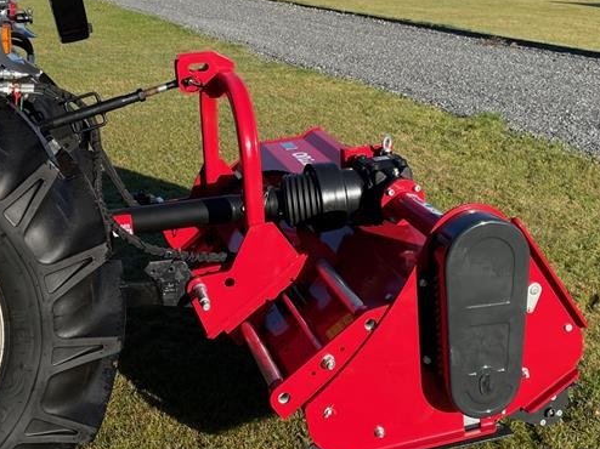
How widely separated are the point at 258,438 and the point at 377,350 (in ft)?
2.26

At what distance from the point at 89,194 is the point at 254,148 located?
533 millimetres

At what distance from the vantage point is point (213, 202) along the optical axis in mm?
2651

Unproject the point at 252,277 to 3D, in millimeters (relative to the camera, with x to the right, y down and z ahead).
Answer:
(-139, 150, 2487)

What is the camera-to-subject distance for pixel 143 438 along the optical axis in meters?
2.74

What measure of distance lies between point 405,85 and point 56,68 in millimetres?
3944

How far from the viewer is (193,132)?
6646 mm

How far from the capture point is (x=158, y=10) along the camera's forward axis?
16722mm

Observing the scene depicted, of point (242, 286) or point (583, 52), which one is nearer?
point (242, 286)

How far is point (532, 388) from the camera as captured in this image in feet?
7.94

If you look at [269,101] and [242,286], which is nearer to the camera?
[242,286]

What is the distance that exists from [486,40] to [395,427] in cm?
1073

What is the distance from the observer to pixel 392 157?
2.88 metres

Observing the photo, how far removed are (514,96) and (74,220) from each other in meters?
6.96

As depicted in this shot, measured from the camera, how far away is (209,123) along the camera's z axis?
2990mm

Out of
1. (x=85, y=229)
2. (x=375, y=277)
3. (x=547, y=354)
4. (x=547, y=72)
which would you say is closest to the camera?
(x=85, y=229)

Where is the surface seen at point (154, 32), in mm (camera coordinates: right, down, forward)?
(-2306, -3060, 13281)

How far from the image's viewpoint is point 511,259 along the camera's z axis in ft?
7.08

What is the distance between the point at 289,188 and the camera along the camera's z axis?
103 inches

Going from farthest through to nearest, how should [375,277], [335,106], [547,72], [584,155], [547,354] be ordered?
[547,72], [335,106], [584,155], [375,277], [547,354]

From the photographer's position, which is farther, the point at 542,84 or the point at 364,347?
the point at 542,84

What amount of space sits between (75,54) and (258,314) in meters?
8.70

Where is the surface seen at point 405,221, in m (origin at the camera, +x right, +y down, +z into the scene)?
(0.34, -0.01, 2.76)
